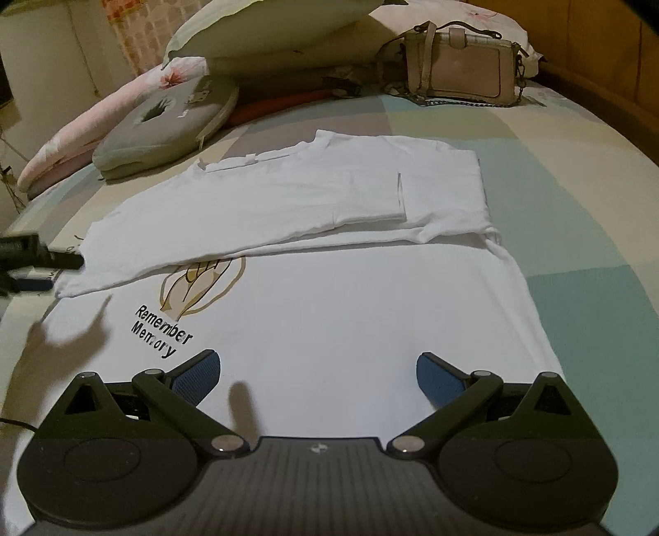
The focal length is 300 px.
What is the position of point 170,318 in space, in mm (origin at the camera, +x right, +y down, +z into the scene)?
(-108, 26, 206)

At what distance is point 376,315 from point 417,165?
0.594 ft

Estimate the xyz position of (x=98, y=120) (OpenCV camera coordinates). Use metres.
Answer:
(-0.662, -0.488, 0.646)

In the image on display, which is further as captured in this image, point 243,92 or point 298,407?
point 243,92

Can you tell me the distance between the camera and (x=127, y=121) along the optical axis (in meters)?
0.508

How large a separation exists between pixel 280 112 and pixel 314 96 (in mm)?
83

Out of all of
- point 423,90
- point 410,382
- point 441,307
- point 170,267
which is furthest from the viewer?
point 423,90

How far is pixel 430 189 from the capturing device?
24.4 cm

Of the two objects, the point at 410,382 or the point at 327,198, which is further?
the point at 327,198

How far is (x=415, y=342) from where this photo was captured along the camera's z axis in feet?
0.513

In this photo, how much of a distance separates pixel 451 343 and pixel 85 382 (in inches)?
6.40

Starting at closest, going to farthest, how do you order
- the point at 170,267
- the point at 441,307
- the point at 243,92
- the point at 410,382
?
1. the point at 410,382
2. the point at 441,307
3. the point at 170,267
4. the point at 243,92

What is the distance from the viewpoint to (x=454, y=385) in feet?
0.315

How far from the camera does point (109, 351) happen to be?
197mm

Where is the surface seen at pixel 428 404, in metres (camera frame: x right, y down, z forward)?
(0.052, 0.058, 0.132)

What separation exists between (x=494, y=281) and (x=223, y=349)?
17.3 centimetres

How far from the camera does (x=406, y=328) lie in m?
0.163

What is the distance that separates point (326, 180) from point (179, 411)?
0.259 m

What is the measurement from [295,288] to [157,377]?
12.1 cm

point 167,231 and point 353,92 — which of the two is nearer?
point 167,231

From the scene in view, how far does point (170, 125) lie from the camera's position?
444mm

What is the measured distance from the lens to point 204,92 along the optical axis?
1.645 feet

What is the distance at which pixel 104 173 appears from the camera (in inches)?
19.60
